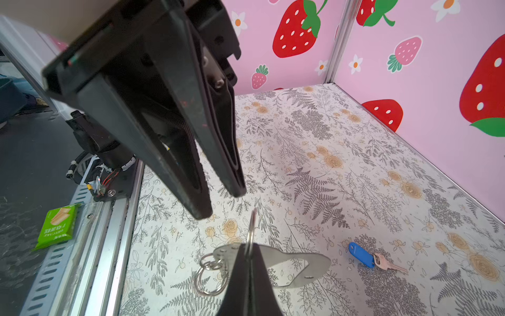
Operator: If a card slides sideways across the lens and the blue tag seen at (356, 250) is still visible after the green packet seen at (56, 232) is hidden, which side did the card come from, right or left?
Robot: left
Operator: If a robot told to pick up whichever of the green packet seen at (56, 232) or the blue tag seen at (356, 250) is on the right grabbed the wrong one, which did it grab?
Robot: the green packet
